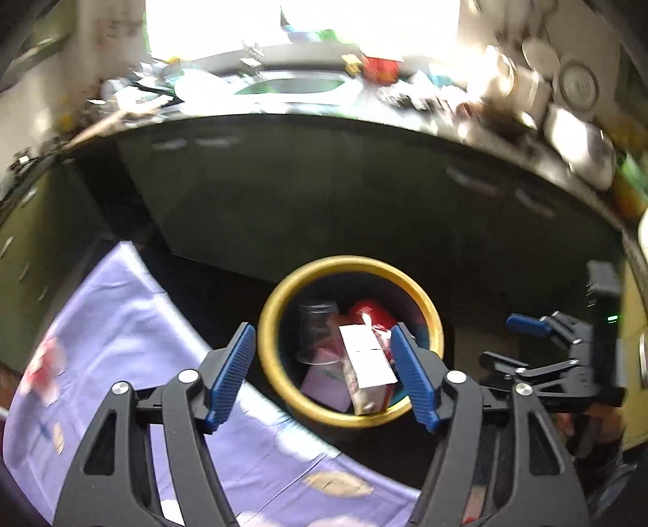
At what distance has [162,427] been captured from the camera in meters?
0.174

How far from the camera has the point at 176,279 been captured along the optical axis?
108.6 cm

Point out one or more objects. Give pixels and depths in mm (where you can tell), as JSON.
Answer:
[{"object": "yellow-rimmed trash bin", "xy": [283, 389], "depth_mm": 249}, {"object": "purple flowered cloth", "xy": [121, 337], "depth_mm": 226}, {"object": "pink box", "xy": [324, 381], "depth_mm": 340}, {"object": "sink", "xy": [291, 87], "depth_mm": 716}, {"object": "clear plastic cup", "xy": [315, 324]}, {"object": "milk carton", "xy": [367, 360], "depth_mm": 257}]

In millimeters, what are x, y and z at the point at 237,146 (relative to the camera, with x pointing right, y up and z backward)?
(-208, 293, -542)

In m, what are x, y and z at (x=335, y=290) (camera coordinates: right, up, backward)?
(0.020, -0.039, -0.383)

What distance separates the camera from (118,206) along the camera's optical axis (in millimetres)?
930

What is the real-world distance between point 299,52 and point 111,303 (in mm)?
1044

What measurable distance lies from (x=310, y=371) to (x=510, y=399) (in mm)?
318

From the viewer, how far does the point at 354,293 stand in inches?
15.42

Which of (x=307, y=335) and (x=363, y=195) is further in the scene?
(x=363, y=195)

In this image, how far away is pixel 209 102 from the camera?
533 millimetres

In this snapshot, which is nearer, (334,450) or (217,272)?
(334,450)

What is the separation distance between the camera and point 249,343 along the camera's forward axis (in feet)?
0.358

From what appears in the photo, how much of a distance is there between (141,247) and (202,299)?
2.123 ft

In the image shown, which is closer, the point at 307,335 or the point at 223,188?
the point at 307,335

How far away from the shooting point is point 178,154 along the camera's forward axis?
59.5cm

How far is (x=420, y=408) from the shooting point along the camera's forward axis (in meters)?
0.073

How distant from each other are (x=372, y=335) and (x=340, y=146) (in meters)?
0.383
